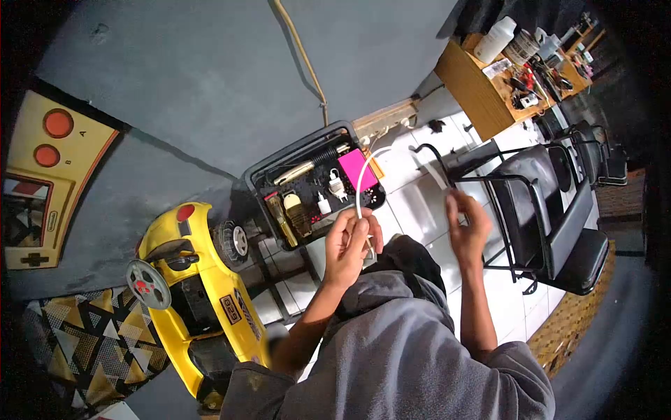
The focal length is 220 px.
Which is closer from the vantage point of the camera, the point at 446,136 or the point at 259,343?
the point at 259,343

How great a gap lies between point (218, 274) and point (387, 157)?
3.774 feet

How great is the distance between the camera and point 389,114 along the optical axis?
67.7 centimetres

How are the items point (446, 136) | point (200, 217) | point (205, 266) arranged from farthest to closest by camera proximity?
point (446, 136) > point (200, 217) > point (205, 266)

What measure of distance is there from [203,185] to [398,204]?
3.533ft

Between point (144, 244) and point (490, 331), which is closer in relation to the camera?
point (490, 331)

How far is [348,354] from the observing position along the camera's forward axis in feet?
0.745

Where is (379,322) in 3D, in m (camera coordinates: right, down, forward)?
(0.072, 0.159, 0.286)

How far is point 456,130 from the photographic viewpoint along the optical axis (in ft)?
4.222

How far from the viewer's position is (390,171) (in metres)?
1.294

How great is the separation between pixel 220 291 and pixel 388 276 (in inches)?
16.60

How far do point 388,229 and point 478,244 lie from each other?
1019mm

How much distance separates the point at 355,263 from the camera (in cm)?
30.2

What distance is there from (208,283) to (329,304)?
0.350 meters

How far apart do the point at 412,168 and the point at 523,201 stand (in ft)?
2.491

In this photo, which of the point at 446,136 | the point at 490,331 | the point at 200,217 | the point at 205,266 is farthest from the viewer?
the point at 446,136

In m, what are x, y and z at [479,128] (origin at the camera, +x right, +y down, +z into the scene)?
(0.481, -0.282, 0.534)

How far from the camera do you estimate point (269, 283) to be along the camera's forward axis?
49.09 inches

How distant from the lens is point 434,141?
1.287 m

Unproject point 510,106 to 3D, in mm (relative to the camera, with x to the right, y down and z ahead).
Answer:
(498, -304, 380)

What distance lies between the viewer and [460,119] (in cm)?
127.7

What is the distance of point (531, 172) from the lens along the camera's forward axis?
656 mm
